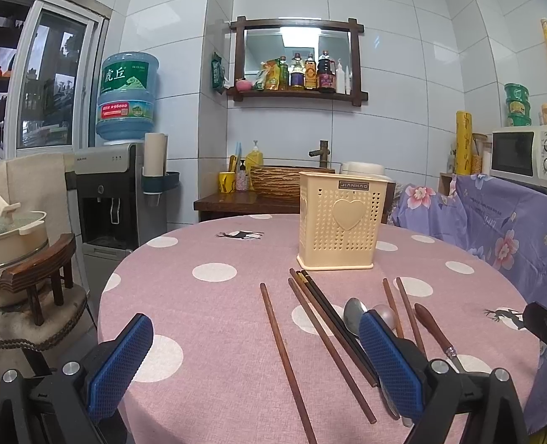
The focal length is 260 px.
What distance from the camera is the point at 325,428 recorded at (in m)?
0.138

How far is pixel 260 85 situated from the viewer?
4.063 ft

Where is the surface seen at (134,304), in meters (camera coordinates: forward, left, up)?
(0.279, 0.176, -0.103)

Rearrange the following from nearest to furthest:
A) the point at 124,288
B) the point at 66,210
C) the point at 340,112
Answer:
1. the point at 124,288
2. the point at 66,210
3. the point at 340,112

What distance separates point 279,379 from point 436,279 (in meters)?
0.348

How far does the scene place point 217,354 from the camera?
0.214 metres

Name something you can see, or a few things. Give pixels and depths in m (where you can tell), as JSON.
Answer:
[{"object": "cream perforated utensil holder", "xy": [341, 221], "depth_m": 0.397}, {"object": "pot", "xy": [2, 232]}, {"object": "water dispenser", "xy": [112, 194]}]

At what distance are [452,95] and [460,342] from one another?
5.282 feet

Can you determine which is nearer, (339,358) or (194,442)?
(194,442)

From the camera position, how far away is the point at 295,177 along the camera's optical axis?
3.263 feet

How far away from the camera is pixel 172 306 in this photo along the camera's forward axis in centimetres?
28.7

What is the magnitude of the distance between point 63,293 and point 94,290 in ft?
2.067

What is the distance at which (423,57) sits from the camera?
1.137m

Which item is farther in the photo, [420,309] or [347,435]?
[420,309]

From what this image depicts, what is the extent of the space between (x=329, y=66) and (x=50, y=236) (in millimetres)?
1521

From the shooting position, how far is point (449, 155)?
4.118 ft

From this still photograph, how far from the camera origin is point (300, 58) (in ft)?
3.928

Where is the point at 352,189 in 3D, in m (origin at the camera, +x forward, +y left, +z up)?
(0.386, -0.123, 0.051)
